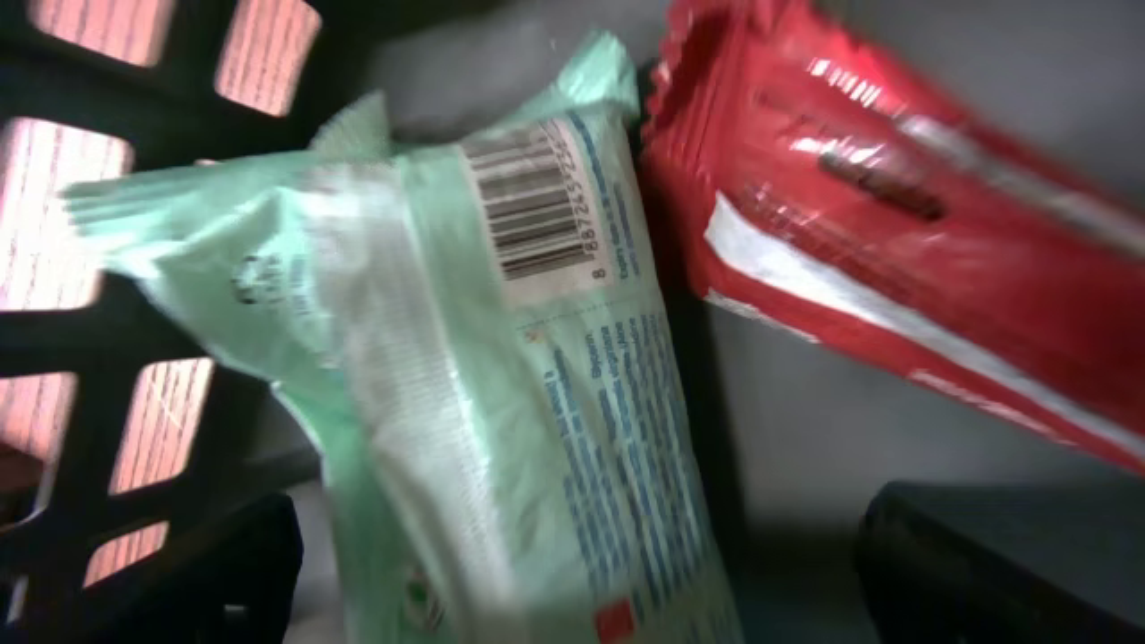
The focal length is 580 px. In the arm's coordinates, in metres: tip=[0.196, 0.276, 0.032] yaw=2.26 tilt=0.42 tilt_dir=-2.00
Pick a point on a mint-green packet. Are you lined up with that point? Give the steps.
Mint-green packet: at (423, 285)
Going straight down, the gripper lands at: (570, 528)
Error right in the picture ≈ -0.015 m
Error up in the picture ≈ 0.041 m
Picture right, in the arm's axes = (cos(yaw), sin(yaw)) = (cos(2.26), sin(2.26)) = (-0.636, 0.772)
Picture up, in the arm's axes = (-sin(yaw), cos(yaw)) = (-0.772, -0.636)
Move = error right × picture right + error up × picture up = -0.015 × (-0.636, 0.772) + 0.041 × (-0.772, -0.636) = (-0.022, -0.038) m
New position = tip + move = (0.196, 0.276) + (-0.022, -0.038) = (0.174, 0.238) m
Distance to move = √((-0.022)² + (-0.038)²) = 0.044 m
Lined up (within 0.02 m)? 0.044 ≥ 0.02, so no
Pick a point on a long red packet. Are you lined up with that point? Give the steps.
Long red packet: at (884, 231)
Going straight down, the gripper lands at: (570, 528)
Error right in the picture ≈ 0.042 m
Error up in the picture ≈ 0.047 m
Picture right, in the arm's axes = (cos(yaw), sin(yaw)) = (cos(2.26), sin(2.26)) = (-0.636, 0.772)
Picture up, in the arm's axes = (-sin(yaw), cos(yaw)) = (-0.772, -0.636)
Move = error right × picture right + error up × picture up = 0.042 × (-0.636, 0.772) + 0.047 × (-0.772, -0.636) = (-0.063, 0.003) m
New position = tip + move = (0.196, 0.276) + (-0.063, 0.003) = (0.133, 0.279) m
Distance to move = √((-0.063)² + 0.003²) = 0.063 m
Lined up (within 0.02 m)? 0.063 ≥ 0.02, so no
